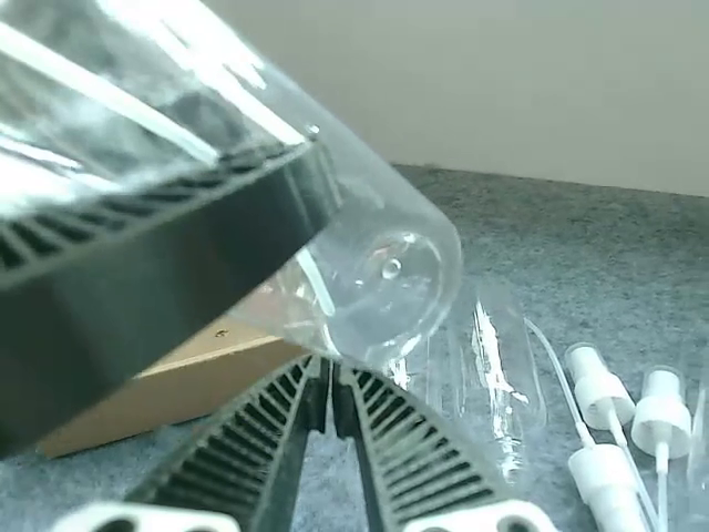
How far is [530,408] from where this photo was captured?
0.252 meters

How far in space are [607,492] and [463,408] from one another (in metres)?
0.078

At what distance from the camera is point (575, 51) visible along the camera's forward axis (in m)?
0.381

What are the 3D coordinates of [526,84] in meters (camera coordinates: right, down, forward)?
(0.132, -0.150, 0.414)

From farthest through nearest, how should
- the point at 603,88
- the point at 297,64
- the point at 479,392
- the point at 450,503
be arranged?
the point at 297,64, the point at 603,88, the point at 479,392, the point at 450,503

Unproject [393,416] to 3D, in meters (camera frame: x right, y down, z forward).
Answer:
(0.005, 0.030, 0.102)

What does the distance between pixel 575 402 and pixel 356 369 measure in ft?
0.529

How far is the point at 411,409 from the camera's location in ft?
0.343

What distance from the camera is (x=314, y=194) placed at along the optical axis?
66 millimetres

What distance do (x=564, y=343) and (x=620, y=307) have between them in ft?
0.159

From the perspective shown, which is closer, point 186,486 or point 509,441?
point 186,486

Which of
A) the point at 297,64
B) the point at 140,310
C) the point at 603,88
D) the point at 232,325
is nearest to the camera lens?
the point at 140,310

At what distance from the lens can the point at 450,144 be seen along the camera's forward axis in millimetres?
481

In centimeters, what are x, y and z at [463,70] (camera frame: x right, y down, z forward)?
(8.4, -17.0, 43.4)

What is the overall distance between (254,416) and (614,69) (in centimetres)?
38.6

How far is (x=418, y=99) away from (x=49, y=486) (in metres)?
0.405

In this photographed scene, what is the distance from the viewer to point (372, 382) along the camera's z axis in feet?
0.378

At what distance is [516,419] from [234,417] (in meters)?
0.185

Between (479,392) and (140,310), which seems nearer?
(140,310)

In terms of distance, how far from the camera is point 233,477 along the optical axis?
8.5 cm

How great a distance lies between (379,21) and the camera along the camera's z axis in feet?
1.467

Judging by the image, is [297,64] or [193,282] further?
[297,64]

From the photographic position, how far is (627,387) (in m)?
0.255
